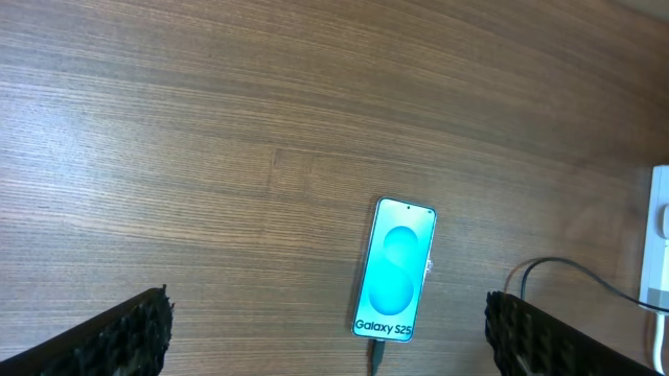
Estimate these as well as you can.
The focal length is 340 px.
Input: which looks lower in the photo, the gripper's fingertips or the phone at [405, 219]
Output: The gripper's fingertips are lower in the photo.
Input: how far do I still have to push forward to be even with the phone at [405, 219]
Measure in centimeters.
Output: 24 cm.
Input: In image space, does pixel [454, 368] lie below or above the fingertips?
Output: Pixel [454, 368] appears below the fingertips in the image.
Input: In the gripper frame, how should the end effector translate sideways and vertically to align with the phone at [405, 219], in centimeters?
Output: It's 7 cm to the right and 12 cm down in the gripper's frame.
